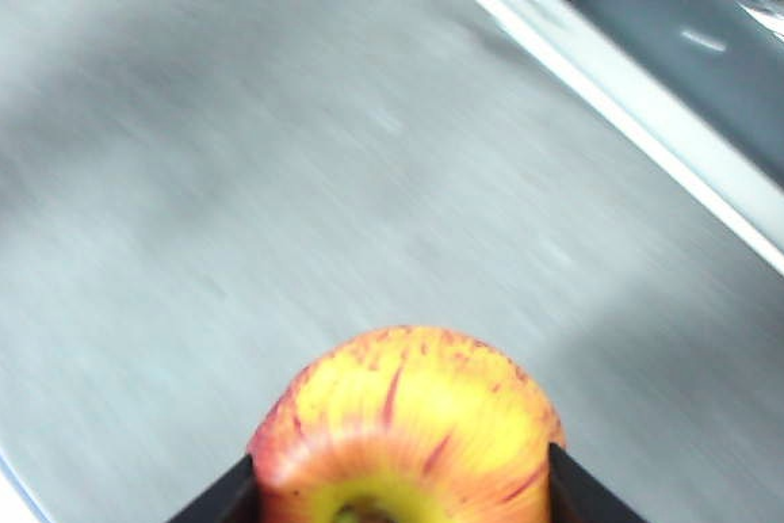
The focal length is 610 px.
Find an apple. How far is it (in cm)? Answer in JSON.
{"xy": [401, 453], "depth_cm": 9.2}
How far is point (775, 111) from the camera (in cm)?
29.2
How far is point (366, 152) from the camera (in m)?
0.335
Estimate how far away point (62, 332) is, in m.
0.346
